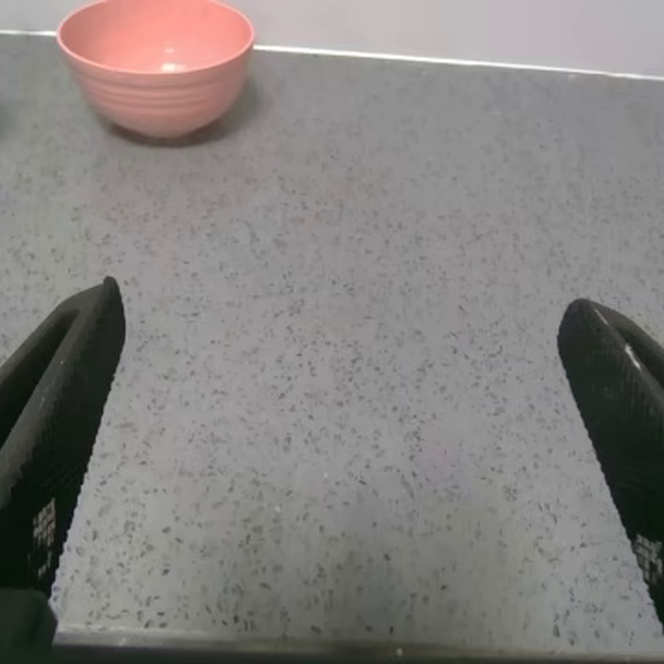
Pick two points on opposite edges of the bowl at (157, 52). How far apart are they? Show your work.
Actual size ≈ 12.5 cm
Edges: (71, 69), (246, 69)
Size in pixels = 246 - 71 = 175 px
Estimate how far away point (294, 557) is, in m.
0.260
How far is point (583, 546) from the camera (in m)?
0.270
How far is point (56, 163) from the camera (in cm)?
45.6
